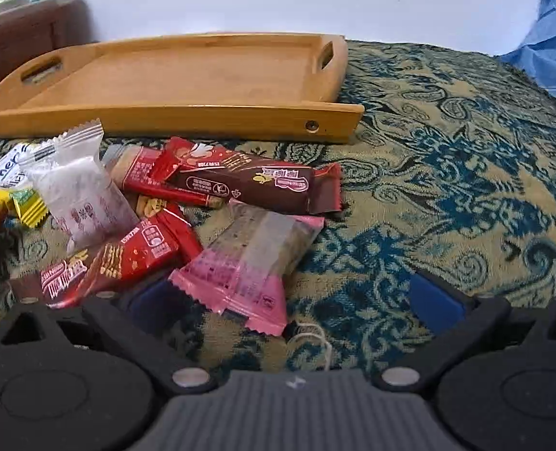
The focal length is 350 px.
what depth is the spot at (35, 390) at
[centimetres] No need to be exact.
5 cm

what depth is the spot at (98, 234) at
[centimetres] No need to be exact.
15 cm

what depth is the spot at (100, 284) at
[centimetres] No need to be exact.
14 cm

